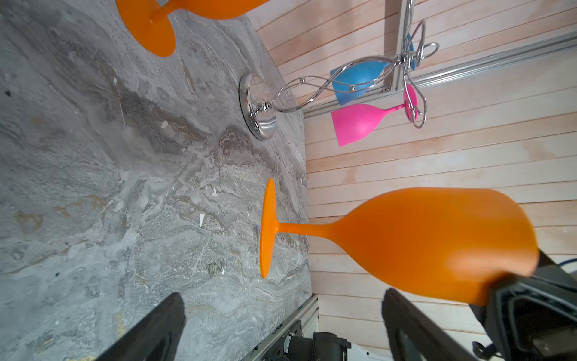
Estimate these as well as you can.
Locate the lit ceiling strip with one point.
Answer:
I can't spot any lit ceiling strip.
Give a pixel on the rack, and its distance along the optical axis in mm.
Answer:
(262, 124), 481 mm
